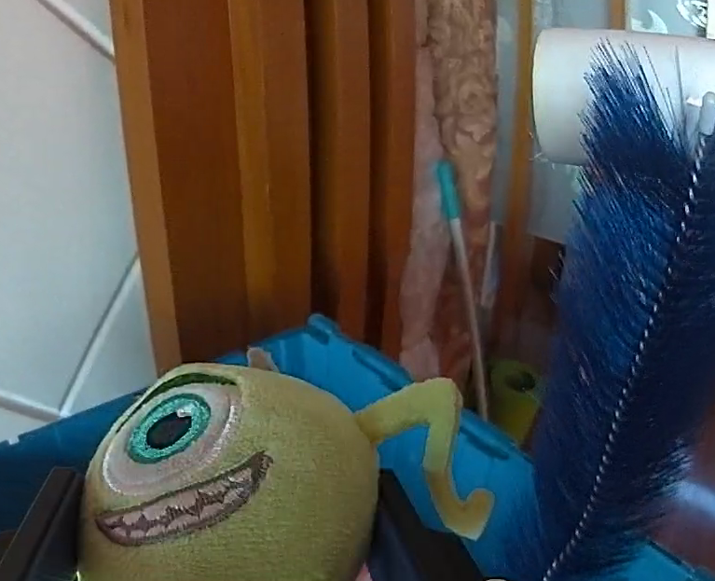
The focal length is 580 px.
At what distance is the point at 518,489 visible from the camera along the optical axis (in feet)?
1.339

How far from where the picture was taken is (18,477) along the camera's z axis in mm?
400

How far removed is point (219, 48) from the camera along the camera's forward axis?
0.587m

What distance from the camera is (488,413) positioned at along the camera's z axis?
4.332 ft

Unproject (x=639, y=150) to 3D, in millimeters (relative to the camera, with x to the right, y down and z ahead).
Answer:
(77, -37, 138)

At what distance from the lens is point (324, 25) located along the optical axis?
67.9cm

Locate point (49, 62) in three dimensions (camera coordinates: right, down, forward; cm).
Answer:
(-31.9, -25.8, 52.7)

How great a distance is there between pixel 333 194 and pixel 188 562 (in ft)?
2.371

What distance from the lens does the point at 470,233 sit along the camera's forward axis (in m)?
1.153

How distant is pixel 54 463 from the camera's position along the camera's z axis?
1.378 feet

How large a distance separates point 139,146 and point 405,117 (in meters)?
0.461

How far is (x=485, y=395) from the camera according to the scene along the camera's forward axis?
4.245ft

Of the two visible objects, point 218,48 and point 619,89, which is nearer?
point 619,89

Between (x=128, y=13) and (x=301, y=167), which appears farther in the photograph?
(x=301, y=167)

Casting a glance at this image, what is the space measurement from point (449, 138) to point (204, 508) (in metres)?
1.060

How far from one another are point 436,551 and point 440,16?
1.051 meters

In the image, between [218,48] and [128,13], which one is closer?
[128,13]

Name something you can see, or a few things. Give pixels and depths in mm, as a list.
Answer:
- green one-eyed plush (227,532): 84 mm
